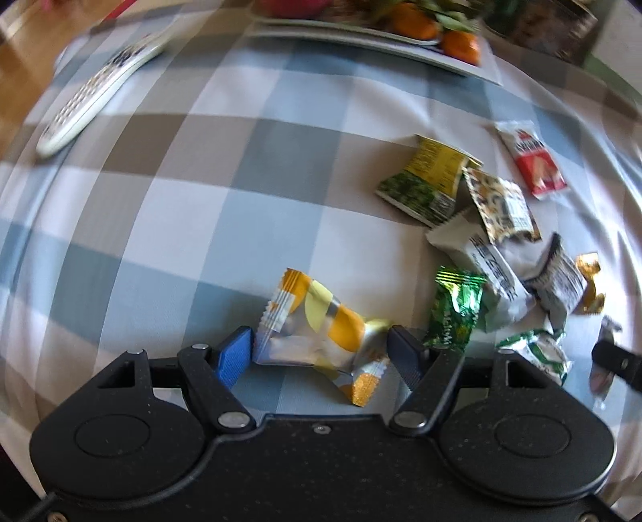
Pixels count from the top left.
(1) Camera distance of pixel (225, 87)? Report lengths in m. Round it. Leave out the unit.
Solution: 0.22
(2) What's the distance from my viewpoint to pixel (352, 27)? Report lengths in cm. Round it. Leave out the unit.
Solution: 20
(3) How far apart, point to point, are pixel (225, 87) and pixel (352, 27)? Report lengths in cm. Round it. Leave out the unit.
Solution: 12
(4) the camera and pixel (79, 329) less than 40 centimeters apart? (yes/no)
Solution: yes
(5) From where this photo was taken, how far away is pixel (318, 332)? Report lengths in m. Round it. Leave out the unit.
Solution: 0.14
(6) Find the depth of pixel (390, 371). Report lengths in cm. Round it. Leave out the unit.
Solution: 15
